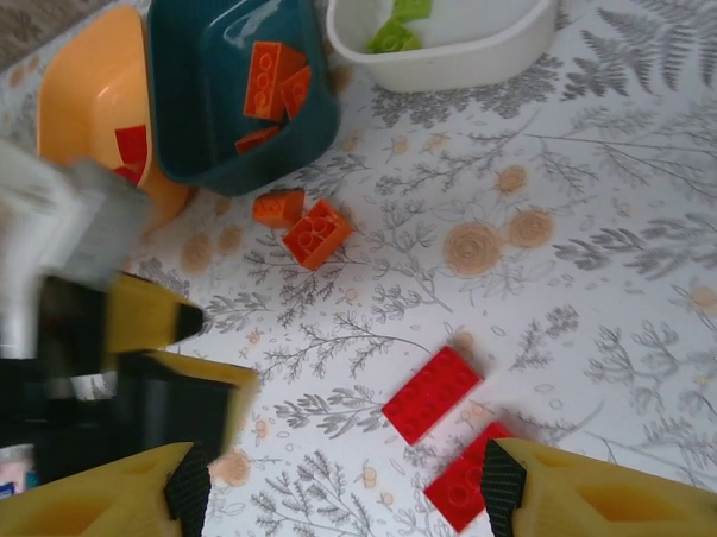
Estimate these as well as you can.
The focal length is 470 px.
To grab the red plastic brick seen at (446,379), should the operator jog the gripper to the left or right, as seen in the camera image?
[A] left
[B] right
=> B
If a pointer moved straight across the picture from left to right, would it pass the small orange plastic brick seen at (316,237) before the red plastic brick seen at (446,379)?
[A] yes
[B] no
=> A
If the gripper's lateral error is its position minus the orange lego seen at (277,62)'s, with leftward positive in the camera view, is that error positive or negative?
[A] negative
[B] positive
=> A
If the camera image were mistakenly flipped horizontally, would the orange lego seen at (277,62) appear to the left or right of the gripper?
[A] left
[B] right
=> B
